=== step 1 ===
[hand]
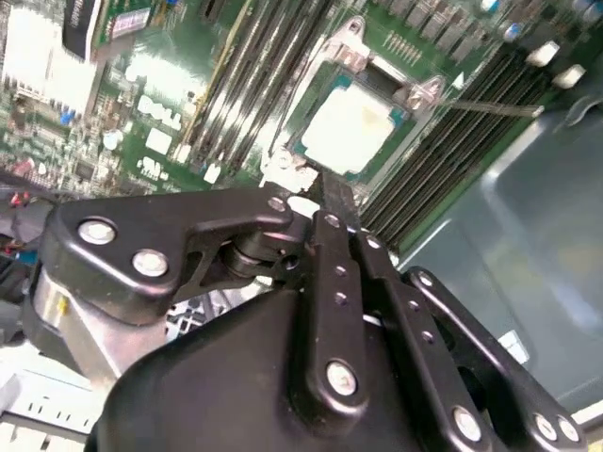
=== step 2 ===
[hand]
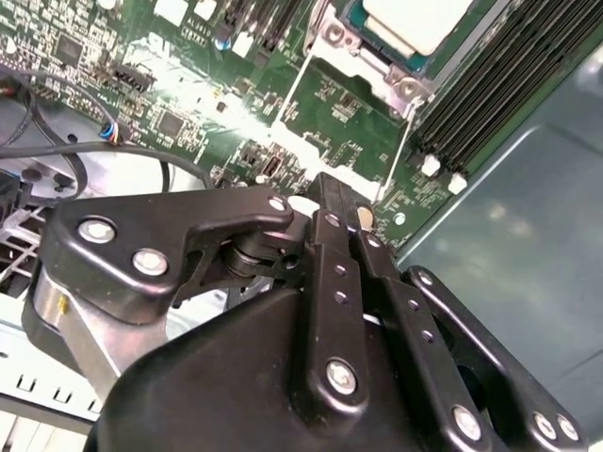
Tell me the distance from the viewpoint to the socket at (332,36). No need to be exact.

18cm.

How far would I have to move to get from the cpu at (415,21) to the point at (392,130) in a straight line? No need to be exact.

6cm.

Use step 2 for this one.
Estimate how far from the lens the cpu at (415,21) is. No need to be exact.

17cm.

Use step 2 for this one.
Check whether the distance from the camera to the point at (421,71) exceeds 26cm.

Nope.

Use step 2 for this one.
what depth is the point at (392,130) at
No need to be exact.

21cm.

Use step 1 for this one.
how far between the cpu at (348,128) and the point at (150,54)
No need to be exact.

12cm.

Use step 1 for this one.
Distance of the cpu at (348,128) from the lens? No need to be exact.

22cm.

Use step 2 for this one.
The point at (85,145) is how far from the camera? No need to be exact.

20cm.

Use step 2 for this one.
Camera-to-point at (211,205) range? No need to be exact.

10cm.

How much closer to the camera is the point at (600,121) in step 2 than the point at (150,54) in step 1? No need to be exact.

4cm.

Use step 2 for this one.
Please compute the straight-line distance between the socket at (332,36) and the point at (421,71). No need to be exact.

5cm.

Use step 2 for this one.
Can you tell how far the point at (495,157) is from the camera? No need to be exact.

21cm.

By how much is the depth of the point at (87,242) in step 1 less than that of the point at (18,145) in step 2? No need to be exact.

13cm.

